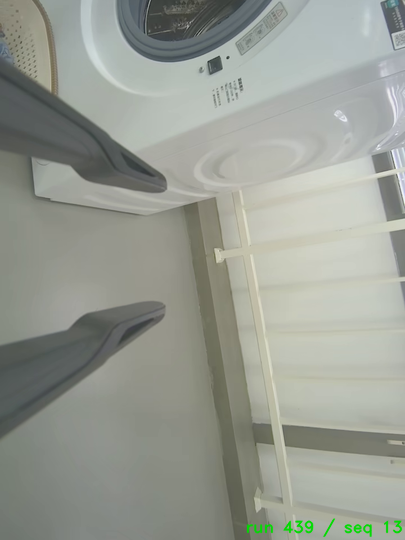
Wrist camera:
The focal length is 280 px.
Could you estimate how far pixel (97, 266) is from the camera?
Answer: Roughly 0.76 m.
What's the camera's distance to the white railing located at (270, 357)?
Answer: Roughly 1.36 m.
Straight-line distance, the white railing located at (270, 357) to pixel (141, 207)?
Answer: Roughly 0.94 m.
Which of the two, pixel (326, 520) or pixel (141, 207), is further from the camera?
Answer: Pixel (326, 520).
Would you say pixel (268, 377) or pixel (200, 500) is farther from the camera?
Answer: Pixel (268, 377).
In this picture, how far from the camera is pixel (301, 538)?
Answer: Roughly 1.32 m.
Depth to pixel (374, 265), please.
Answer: Roughly 1.18 m.
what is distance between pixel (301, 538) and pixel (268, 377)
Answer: Roughly 0.71 m.
